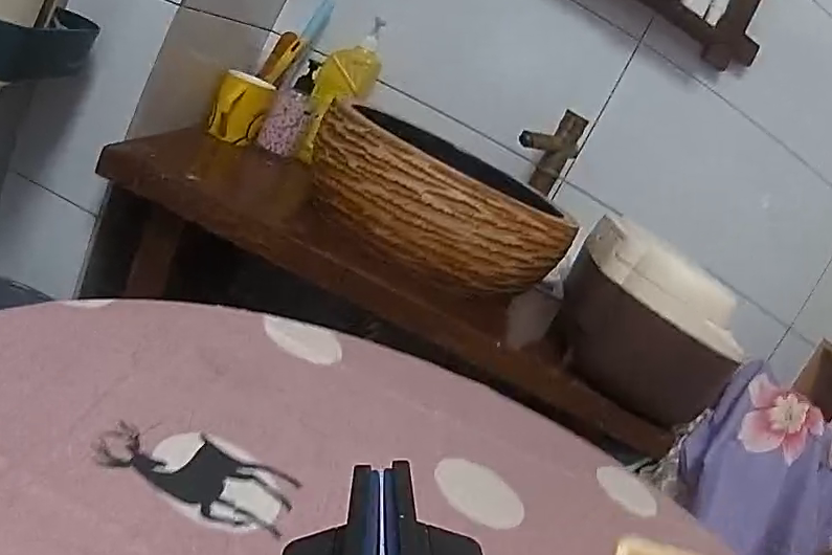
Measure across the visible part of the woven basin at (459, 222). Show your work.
Physical size ≈ 33.7 cm
Opposite edges: (317, 142), (549, 270)
Size in the image = √((549 - 317)² + (270 - 142)²) = 265 px
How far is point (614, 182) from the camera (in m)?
1.100
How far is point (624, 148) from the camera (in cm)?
107.5
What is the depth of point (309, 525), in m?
0.323
